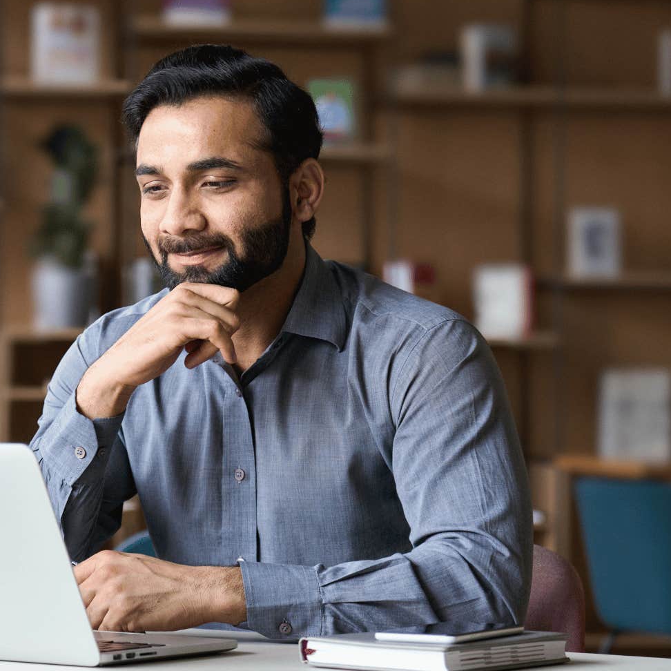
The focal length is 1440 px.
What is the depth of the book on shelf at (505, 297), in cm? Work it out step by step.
Opposite edges: (502, 263), (502, 341)
Real size ~ 26.8 cm
Size in pixels = 341 - 263 = 78 px
Depth = focal length * real size / size in pixels = 1440 * 26.8 / 78 = 494.8 cm
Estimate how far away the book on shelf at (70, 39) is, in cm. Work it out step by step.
Opposite edges: (64, 2), (64, 87)
Real size ~ 28.5 cm
Size in pixels = 87 - 2 = 85 px
Depth = focal length * real size / size in pixels = 1440 * 28.5 / 85 = 482.8 cm
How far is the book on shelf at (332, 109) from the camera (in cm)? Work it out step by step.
Opposite edges: (332, 77), (332, 141)
Real size ~ 21.7 cm
Size in pixels = 141 - 77 = 64 px
Depth = focal length * real size / size in pixels = 1440 * 21.7 / 64 = 488.2 cm
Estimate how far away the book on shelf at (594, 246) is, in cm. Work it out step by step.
Opposite edges: (594, 206), (594, 279)
Real size ~ 25.8 cm
Size in pixels = 279 - 206 = 73 px
Depth = focal length * real size / size in pixels = 1440 * 25.8 / 73 = 508.9 cm
